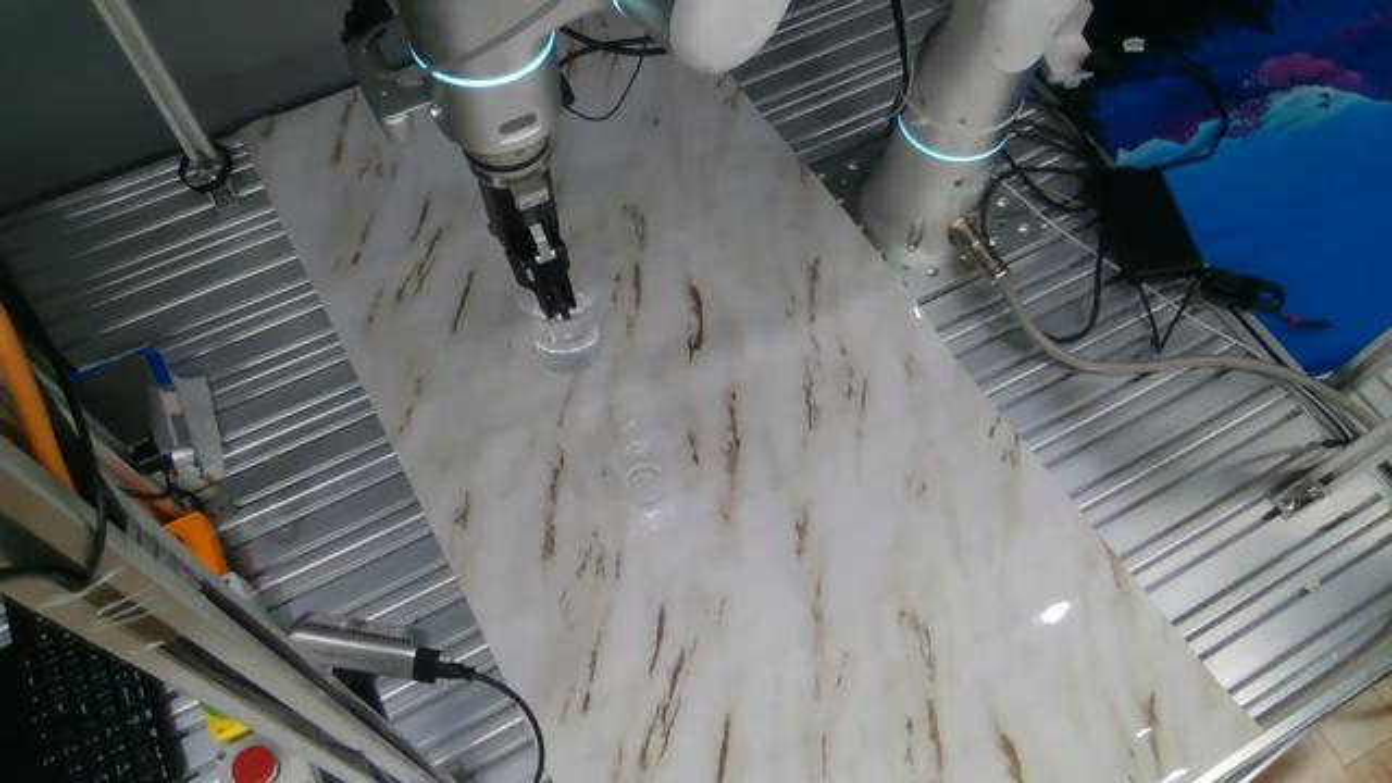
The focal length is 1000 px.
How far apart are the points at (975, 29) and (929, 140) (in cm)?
15.5
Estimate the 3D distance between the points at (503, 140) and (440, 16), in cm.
11.8
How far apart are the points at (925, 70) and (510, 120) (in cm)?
49.0
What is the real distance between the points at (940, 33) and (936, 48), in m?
0.016
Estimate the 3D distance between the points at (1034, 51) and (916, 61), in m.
0.119
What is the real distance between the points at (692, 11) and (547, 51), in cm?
14.7
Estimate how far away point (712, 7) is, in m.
0.607
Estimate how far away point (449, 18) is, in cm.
62.8
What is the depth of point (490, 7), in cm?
62.6
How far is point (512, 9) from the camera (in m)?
0.636
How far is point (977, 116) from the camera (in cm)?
102.3
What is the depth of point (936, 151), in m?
1.077
